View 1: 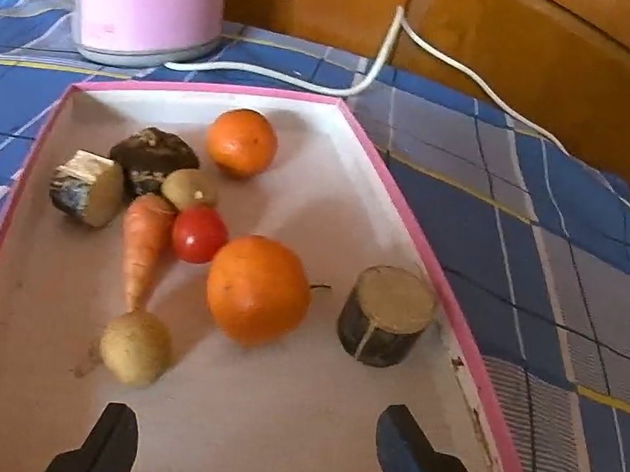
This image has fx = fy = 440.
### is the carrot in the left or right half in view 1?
Left.

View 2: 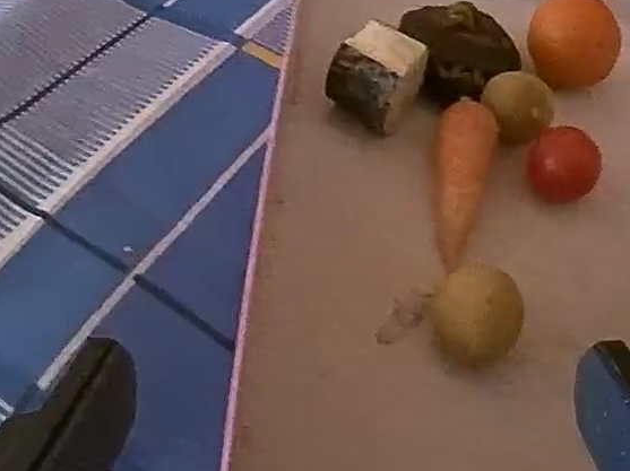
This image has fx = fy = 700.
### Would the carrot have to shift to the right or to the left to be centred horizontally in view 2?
Left.

